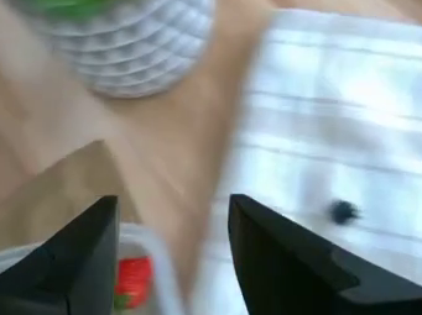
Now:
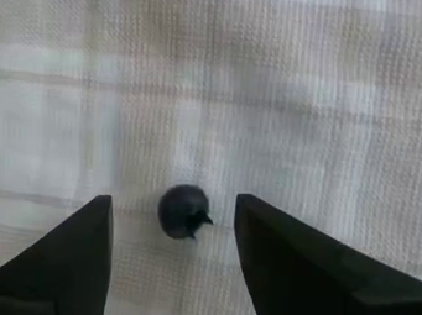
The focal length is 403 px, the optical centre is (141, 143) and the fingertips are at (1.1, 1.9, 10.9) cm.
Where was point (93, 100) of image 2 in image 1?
[294, 161]
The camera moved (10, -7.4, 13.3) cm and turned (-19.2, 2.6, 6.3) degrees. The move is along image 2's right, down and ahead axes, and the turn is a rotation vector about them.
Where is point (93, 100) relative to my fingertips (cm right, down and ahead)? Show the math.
In image 1: (294, 161)
Lens distortion: small
Without the rotation = (294, 161) rotated by (19.2, -2.6, -6.3) degrees = (274, 7)
Parallax in x = 274 - 93 = 181 px
Pixels from centre = 274 - 141 = 133 px
Depth = (focal length * move right - pixels from centre * move ahead) / parallax = (403 * 10 - 133 * 13.3) / 181 = (4030 - 1768.9) / 181 = 2261.1 / 181 = 12.5 cm
Right of the camera = (x - centre x) * depth / focal length = (93 - 141) * 12.5 / 403 = -1.5 cm
Down from the camera = (y - centre y) * depth / focal length = (100 - 143) * 12.5 / 403 = -1.3 cm
From the fingertips = (right, down, depth) - fingertips = (-1.5, -1.3, 12.5) - (1.1, 1.9, 10.9) = (-2.6, -3.2, 1.6) cm
Is that point where the fingertips would close? no
